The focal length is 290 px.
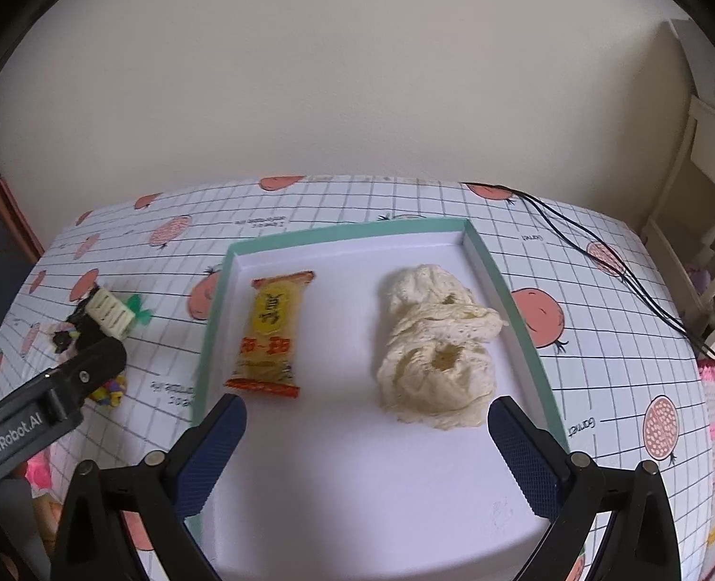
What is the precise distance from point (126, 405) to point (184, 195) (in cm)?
34.7

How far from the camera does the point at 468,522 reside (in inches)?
4.89

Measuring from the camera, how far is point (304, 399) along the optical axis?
18.5 centimetres

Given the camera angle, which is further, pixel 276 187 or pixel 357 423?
pixel 276 187

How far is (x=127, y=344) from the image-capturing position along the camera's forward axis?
224 millimetres

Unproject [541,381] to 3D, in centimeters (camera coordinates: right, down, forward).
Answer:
(12.0, 5.7, 15.5)

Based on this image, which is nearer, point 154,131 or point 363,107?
point 363,107

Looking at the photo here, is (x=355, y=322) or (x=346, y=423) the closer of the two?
(x=346, y=423)

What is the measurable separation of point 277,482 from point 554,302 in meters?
0.27

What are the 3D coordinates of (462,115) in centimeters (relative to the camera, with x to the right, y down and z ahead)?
(14.2, -24.6, 33.3)

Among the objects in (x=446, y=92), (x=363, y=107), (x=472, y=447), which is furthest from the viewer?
(x=363, y=107)

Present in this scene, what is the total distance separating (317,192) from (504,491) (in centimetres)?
36.3

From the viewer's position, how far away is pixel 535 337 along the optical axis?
0.673 ft

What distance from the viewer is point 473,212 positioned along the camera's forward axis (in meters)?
0.31

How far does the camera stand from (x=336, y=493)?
0.471 ft

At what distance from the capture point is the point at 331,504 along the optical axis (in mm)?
139

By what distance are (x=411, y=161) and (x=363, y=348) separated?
31.4 cm

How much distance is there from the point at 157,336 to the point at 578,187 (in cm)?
59.9

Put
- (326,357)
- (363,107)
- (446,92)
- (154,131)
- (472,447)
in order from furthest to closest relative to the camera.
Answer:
(154,131) → (363,107) → (446,92) → (326,357) → (472,447)

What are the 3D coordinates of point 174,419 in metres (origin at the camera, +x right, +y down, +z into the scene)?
(-0.143, 0.097, 0.178)

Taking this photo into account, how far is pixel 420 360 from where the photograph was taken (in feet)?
0.56

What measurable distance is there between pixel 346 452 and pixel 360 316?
0.339 ft

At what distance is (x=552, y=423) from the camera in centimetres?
13.8
